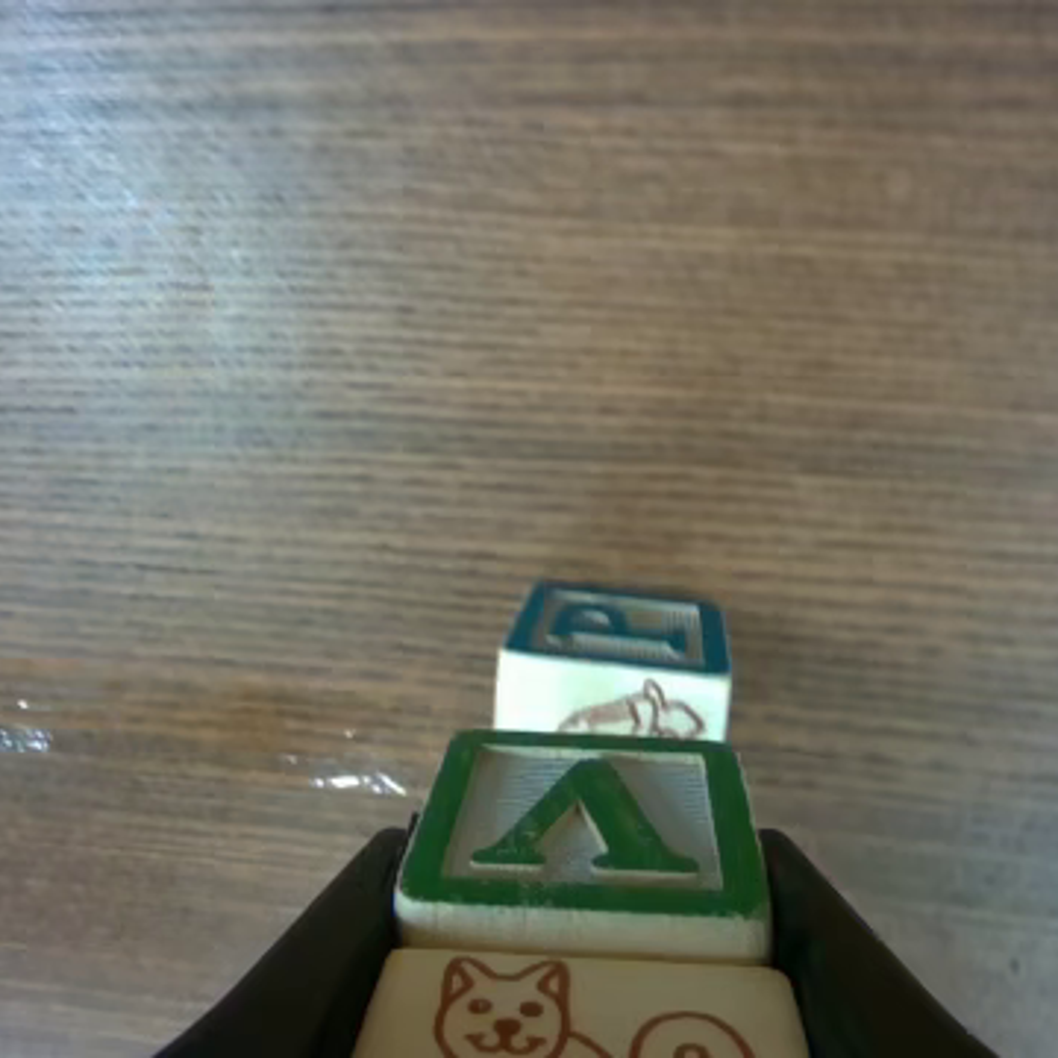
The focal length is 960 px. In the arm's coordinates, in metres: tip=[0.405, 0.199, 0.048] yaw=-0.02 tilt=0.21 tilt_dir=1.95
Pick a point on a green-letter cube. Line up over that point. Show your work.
Green-letter cube: at (592, 818)
Going straight down, the gripper lands at: (579, 876)
Offset right in the image ≈ 0.002 m
Offset up in the image ≈ 0.009 m
Image right, in the arm's axes = (cos(yaw), sin(yaw)) = (cos(-0.02), sin(-0.02)) = (1.000, -0.020)
Image up, in the arm's axes = (-sin(yaw), cos(yaw)) = (0.020, 1.000)
Move = offset right × image right + offset up × image up = 0.002 × (1.000, -0.020) + 0.009 × (0.020, 1.000) = (0.002, 0.009) m
Target = tip + move = (0.405, 0.199) + (0.002, 0.009) = (0.407, 0.208) m
Length of the move = √(0.002² + 0.009²) = 0.009 m
Lined up before moving (within 0.02 m)? 0.009 < 0.02, so yes
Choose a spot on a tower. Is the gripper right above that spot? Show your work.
Tower: at (615, 662)
Going straight down, the gripper lands at: (579, 876)
Offset right in the image ≈ 0.002 m
Offset up in the image ≈ 0.010 m
Image right, in the arm's axes = (cos(yaw), sin(yaw)) = (cos(-0.02), sin(-0.02)) = (1.000, -0.020)
Image up, in the arm's axes = (-sin(yaw), cos(yaw)) = (0.020, 1.000)
Move = offset right × image right + offset up × image up = 0.002 × (1.000, -0.020) + 0.010 × (0.020, 1.000) = (0.002, 0.010) m
Target = tip + move = (0.405, 0.199) + (0.002, 0.010) = (0.407, 0.209) m
Length of the move = √(0.002² + 0.010²) = 0.010 m
Lined up (within 0.02 m)? 0.010 < 0.02, so yes
